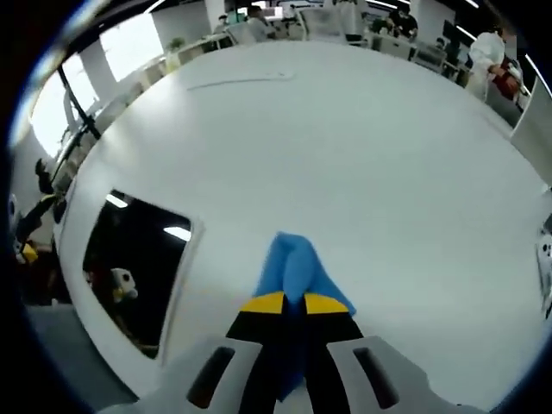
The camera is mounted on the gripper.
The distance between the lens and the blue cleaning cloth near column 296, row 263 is 0.12 m.
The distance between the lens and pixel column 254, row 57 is 0.44 m.
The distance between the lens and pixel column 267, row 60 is 0.40 m.
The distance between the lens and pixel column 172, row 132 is 0.25 m.
